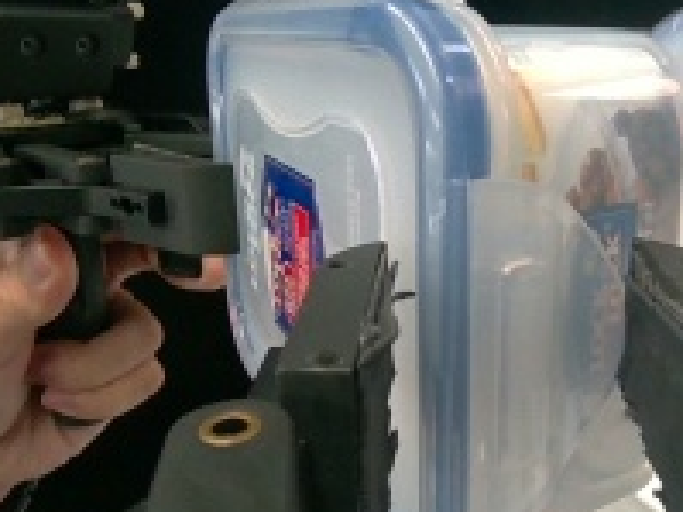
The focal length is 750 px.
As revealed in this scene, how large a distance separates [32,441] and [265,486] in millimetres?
250

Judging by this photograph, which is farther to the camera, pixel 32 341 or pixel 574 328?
pixel 32 341

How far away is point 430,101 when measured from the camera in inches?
3.60

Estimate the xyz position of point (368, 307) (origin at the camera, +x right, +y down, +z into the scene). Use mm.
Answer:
(3, 6, 86)

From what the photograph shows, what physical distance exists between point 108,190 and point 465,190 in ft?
0.439

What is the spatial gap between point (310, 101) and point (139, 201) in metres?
0.068

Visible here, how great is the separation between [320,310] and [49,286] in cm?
16.7

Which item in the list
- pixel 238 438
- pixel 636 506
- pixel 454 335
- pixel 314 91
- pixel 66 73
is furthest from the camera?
pixel 636 506

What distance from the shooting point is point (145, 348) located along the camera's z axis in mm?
271

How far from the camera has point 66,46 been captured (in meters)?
0.242

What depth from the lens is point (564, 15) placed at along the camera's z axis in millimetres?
1321

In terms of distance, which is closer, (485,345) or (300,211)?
(485,345)

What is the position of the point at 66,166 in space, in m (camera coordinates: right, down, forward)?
(-0.072, -0.024, 0.210)

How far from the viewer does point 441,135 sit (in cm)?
9.1

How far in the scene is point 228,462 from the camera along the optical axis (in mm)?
67

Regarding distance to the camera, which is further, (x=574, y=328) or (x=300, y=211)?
(x=300, y=211)

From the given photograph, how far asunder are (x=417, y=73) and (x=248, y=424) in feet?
0.155

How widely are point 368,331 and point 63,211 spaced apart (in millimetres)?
149

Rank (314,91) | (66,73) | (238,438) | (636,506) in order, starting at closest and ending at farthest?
(238,438) < (314,91) < (66,73) < (636,506)

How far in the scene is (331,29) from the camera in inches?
4.99

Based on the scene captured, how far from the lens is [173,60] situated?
1.128 m

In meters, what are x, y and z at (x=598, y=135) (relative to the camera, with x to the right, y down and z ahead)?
(0.034, -0.016, 0.095)

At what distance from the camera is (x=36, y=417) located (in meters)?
0.283
